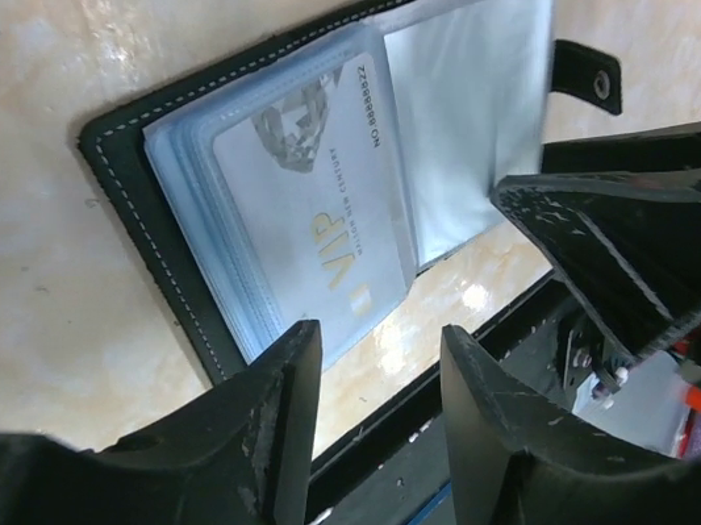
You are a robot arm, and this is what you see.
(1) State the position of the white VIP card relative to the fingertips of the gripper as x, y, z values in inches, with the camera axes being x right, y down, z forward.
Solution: (-0.7, -1.9, 0.2)
